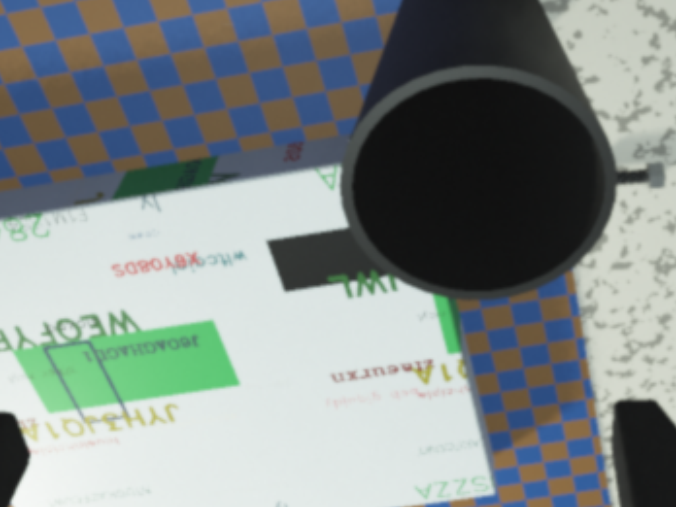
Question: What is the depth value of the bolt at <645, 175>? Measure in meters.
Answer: Depth: 0.344 m.

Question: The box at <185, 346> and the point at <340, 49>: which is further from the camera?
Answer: The box at <185, 346> is more distant.

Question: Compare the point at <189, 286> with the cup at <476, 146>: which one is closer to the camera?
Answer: The cup at <476, 146> sits closer.

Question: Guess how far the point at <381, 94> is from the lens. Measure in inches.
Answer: 8.9 in.

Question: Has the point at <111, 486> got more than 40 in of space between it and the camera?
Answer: Nope.

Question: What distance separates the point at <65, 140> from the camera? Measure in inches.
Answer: Roughly 14.4 in from the viewpoint.

